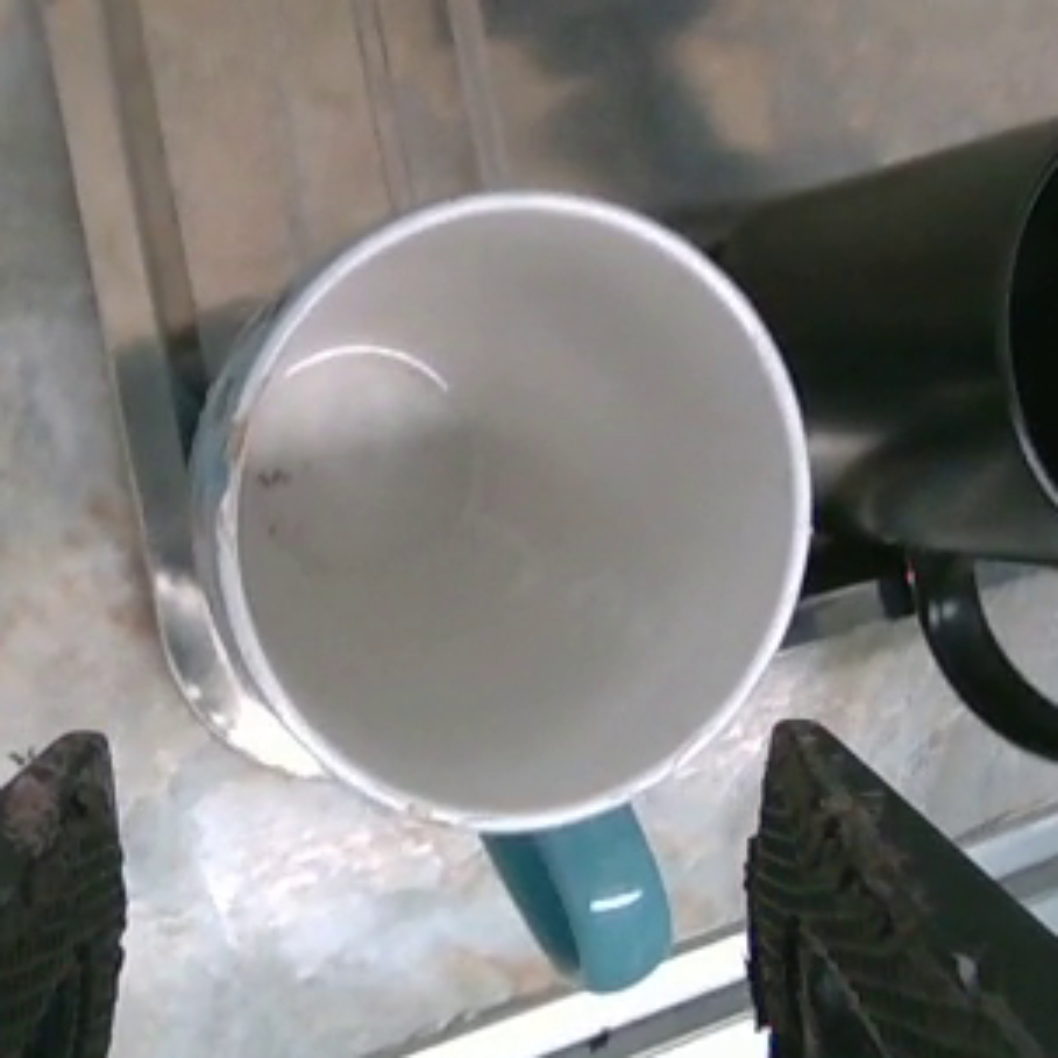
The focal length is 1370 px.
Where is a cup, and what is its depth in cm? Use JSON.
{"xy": [504, 476], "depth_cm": 26.0}
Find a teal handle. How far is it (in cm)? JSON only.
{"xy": [588, 895], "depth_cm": 19.5}
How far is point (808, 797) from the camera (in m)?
0.081
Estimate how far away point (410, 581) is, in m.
0.264
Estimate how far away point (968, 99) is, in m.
0.327
